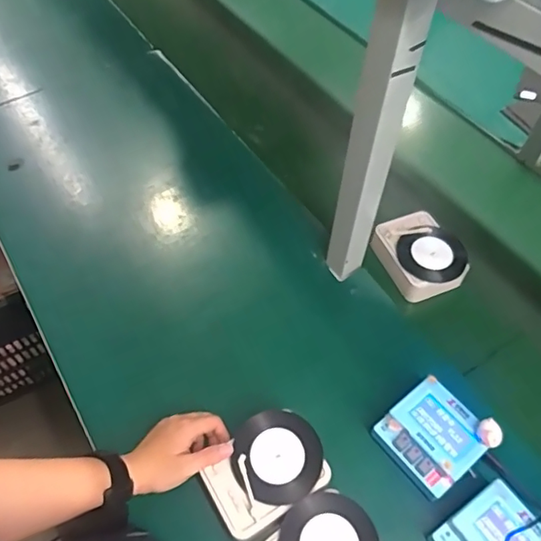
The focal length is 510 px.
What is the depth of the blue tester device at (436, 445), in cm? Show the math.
Endpoints: (397, 402), (465, 473)
True span ≈ 11.6 cm
Span in the image = sqrt((465 - 397)^2 + (473 - 402)^2) = 98 px
Distance from the camera = focal length * true span / span in the image = 510 * 11.6 / 98 = 60.4 cm
